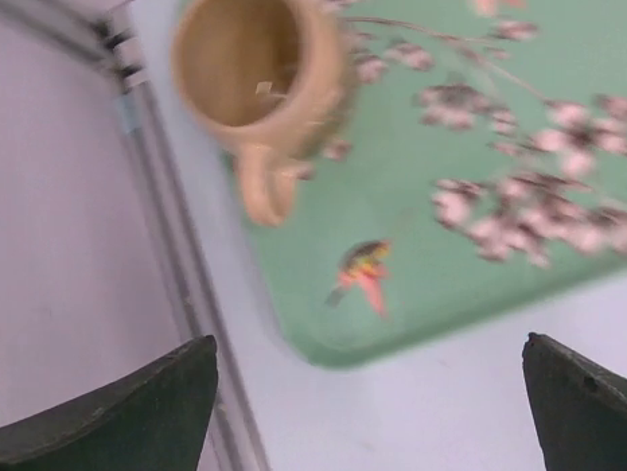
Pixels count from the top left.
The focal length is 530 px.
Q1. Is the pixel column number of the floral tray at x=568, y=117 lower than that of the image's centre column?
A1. No

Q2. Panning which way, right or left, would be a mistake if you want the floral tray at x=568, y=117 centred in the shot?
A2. Left

